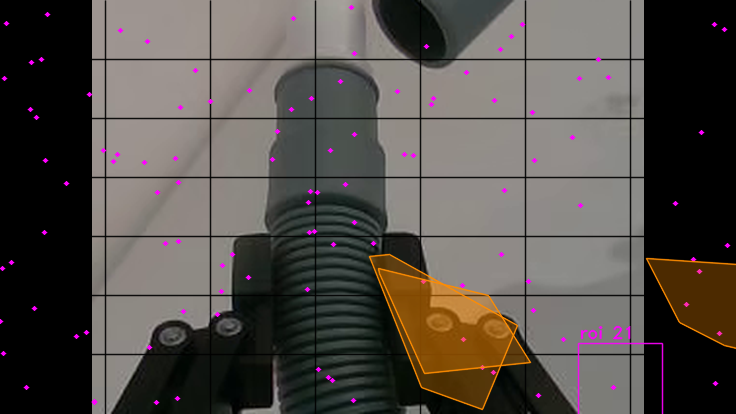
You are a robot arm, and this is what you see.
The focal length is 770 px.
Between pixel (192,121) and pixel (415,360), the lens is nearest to pixel (415,360).
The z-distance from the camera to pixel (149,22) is 49.8 centimetres.
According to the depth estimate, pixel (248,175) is 46.4 centimetres from the camera.
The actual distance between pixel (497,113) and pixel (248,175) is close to 15.3 centimetres.
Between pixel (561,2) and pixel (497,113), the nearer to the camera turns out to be pixel (497,113).
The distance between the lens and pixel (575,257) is 34.5 centimetres.
